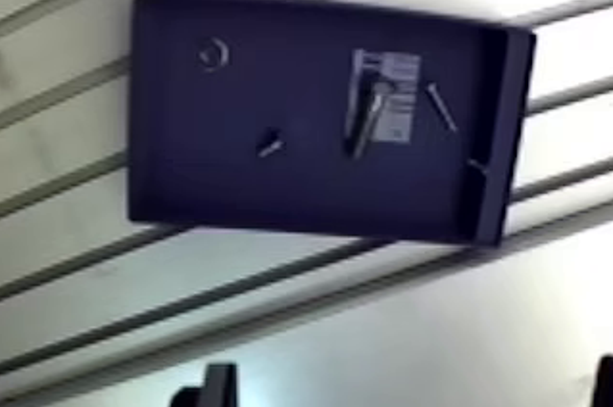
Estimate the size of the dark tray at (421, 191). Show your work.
True size ≈ 20.9 cm
Opposite edges: (131, 104), (520, 131)
Size in the image = √((520 - 131)² + (131 - 104)²) = 390 px
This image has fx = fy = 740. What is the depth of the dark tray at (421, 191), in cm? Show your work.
Depth = focal length × true size / size in the image = 740 × 20.9 / 390 = 39.7 cm
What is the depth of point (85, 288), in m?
0.448
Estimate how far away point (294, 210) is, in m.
0.422
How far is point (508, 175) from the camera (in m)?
0.391
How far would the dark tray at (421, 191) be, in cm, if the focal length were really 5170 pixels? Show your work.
Depth = focal length × true size / size in the image = 5170 × 20.9 / 390 = 277.1 cm
